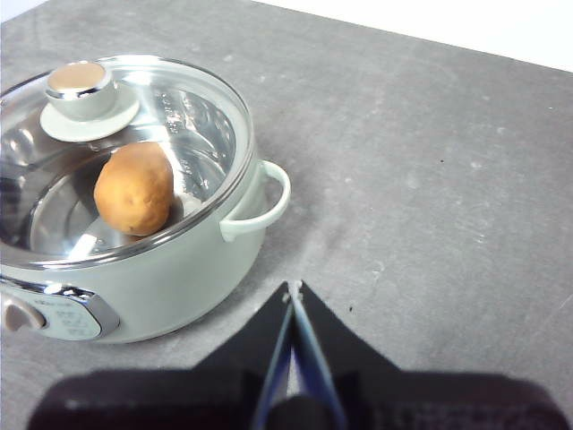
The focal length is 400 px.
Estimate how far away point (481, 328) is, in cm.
36.8
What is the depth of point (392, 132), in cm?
54.4
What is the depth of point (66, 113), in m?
0.282
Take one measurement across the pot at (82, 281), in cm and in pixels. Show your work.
Actual size ≈ 25.7 cm
Opposite edges: (145, 55), (145, 338)
Size in the image = 338 − 55 = 283 px
